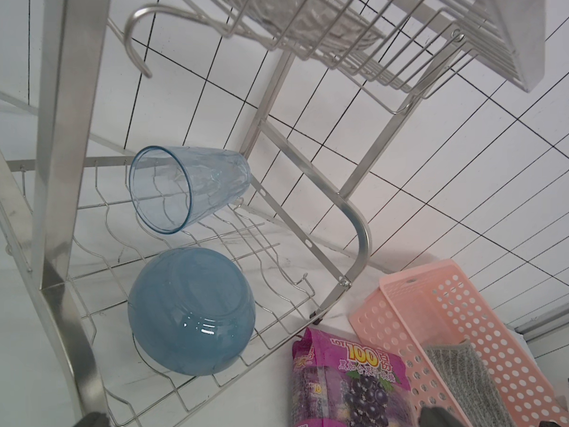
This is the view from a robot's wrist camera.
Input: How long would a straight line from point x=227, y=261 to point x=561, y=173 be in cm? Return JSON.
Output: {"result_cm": 56.2}
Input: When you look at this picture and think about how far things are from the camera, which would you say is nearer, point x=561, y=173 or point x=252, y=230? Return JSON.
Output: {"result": "point x=252, y=230"}
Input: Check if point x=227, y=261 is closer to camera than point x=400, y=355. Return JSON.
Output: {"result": true}
